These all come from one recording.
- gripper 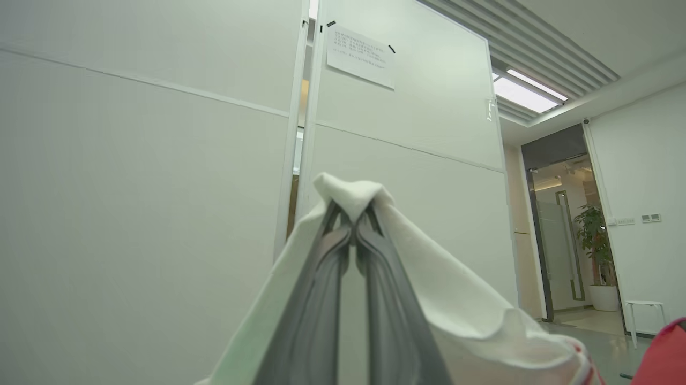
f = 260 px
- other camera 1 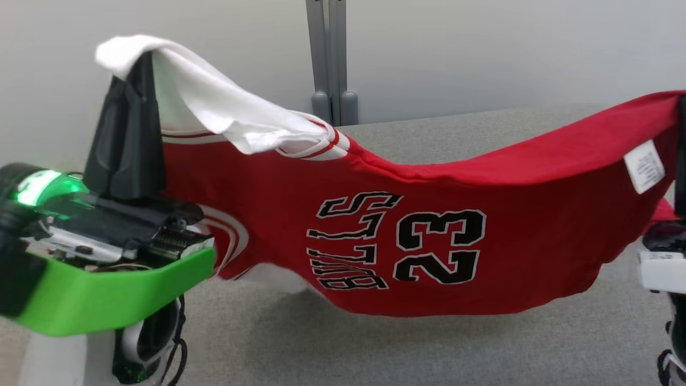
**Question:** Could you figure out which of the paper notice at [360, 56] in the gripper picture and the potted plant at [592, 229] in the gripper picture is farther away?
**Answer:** The potted plant

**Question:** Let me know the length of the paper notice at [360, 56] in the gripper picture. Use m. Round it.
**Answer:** About 0.3 m

